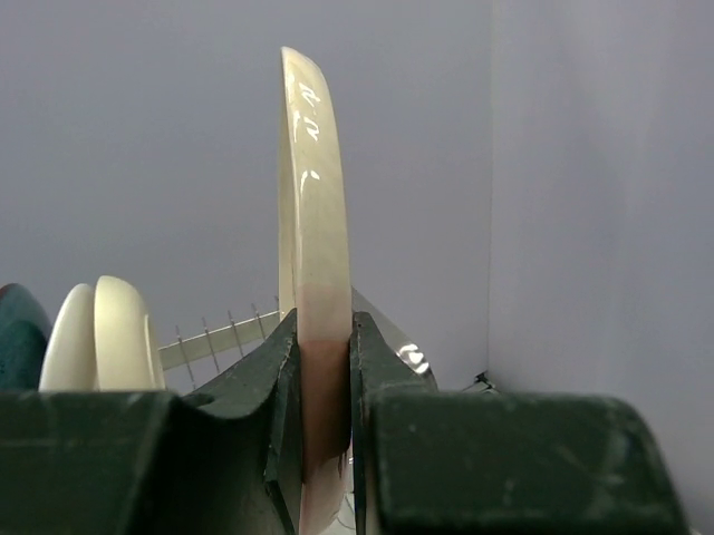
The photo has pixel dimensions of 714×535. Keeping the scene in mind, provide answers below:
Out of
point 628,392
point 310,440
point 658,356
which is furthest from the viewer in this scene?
point 628,392

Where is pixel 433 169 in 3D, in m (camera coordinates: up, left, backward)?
(0.166, -0.138, -0.712)

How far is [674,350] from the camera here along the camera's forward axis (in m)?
0.572

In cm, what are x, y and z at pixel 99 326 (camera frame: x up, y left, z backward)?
(-3.7, 17.0, -29.7)

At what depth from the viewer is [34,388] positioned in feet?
0.957

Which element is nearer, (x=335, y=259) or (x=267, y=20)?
(x=335, y=259)

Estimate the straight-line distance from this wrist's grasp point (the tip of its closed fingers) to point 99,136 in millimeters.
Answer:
486

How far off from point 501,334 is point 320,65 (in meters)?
0.595

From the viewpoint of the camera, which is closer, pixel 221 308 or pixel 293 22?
pixel 293 22

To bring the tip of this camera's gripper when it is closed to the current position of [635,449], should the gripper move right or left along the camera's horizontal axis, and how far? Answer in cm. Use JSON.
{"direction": "right", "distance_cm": 2.6}

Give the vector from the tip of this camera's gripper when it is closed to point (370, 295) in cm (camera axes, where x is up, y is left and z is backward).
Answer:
(-2.4, -4.3, -58.4)

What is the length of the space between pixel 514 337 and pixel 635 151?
15.78 inches

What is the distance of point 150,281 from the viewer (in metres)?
0.573

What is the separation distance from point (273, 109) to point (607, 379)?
2.096 feet

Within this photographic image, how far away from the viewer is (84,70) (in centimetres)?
47.7

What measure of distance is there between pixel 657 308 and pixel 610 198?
15.8 centimetres

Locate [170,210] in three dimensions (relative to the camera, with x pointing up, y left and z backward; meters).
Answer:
(0.079, 0.230, -0.561)

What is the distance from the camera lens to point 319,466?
11.3cm

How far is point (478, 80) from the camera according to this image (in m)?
0.694

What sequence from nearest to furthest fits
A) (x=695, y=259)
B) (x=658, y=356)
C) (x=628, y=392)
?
(x=695, y=259) < (x=658, y=356) < (x=628, y=392)

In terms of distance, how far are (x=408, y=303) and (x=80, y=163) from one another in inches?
20.93

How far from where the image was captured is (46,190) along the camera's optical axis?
499mm

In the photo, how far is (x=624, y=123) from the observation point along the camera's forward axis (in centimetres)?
54.5

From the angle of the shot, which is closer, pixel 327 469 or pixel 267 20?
pixel 327 469

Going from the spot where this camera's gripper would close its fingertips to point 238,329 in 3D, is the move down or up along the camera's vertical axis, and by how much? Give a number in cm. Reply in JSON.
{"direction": "down", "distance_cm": 5.1}

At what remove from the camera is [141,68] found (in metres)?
0.499

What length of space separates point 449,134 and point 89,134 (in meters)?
0.507
